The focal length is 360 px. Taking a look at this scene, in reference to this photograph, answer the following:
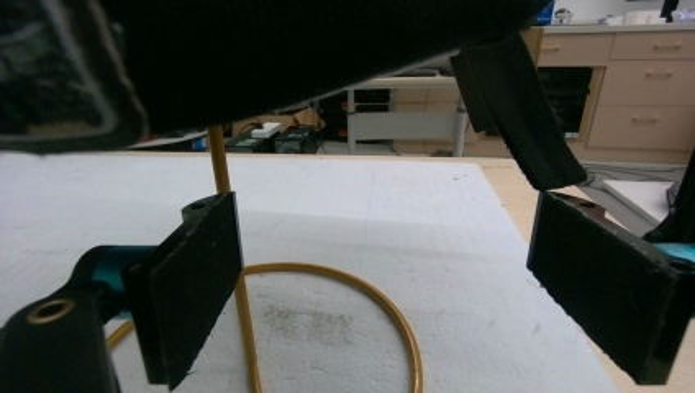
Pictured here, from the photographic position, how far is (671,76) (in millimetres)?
2151

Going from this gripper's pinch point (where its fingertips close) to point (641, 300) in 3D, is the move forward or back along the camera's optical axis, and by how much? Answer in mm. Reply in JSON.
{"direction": "back", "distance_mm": 47}

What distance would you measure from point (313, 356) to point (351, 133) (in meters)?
1.823

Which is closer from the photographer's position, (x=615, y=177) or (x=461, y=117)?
(x=461, y=117)

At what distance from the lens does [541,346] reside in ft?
0.585

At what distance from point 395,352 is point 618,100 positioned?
9.146ft

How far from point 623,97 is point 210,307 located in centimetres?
289.0

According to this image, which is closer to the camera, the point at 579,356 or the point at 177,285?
the point at 177,285

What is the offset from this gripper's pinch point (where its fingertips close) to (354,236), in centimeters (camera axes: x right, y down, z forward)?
(-0.3, 2.6, 17.2)

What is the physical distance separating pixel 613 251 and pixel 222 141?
117 mm

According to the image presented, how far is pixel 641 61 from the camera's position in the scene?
7.087 ft

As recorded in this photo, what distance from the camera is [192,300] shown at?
72 mm

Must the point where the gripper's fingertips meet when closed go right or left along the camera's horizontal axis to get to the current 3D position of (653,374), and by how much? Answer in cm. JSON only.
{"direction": "right", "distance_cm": 4.8}

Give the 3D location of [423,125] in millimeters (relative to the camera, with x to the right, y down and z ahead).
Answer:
(416, -384, 1937)

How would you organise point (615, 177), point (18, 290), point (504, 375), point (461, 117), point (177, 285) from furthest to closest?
point (615, 177), point (461, 117), point (18, 290), point (504, 375), point (177, 285)

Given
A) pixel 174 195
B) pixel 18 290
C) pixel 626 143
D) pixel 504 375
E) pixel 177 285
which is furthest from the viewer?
pixel 626 143

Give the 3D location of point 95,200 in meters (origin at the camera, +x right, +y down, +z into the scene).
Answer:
(-0.258, 0.005, 0.363)

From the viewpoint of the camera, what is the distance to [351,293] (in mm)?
219

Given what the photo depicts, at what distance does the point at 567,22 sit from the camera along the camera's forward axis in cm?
241.8

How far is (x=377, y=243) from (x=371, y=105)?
2.516m

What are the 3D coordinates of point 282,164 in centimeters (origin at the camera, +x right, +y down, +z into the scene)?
(-8.2, -4.0, 45.7)

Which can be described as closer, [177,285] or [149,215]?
[177,285]

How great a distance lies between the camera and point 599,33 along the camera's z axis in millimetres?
2158

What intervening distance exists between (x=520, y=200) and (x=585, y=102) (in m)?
2.483

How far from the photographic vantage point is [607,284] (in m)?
0.074

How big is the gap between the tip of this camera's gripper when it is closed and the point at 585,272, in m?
0.057

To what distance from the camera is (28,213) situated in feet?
1.104
